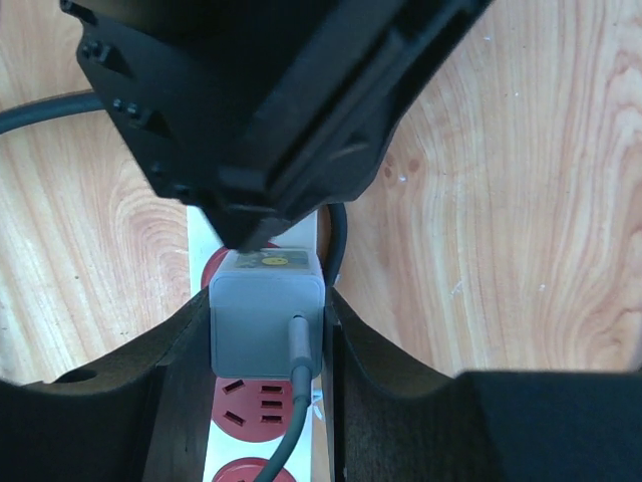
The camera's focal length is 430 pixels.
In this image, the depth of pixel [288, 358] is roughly 0.119 metres.
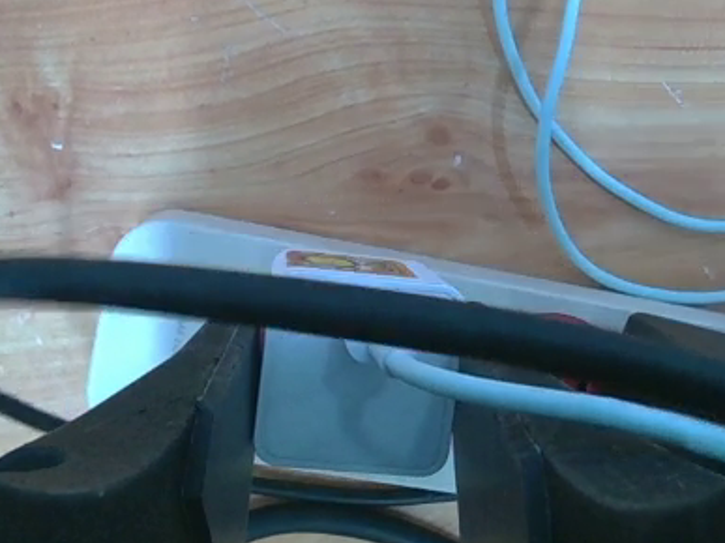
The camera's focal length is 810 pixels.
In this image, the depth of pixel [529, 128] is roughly 0.194 metres.
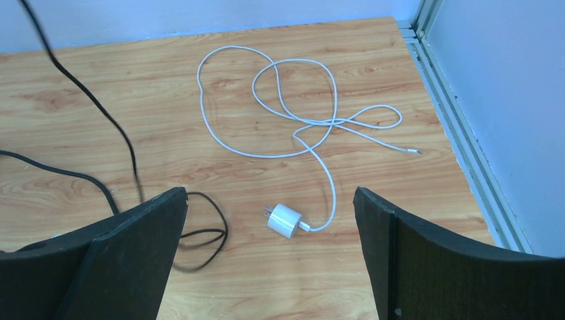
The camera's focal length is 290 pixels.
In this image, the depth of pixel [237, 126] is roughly 0.485 metres.
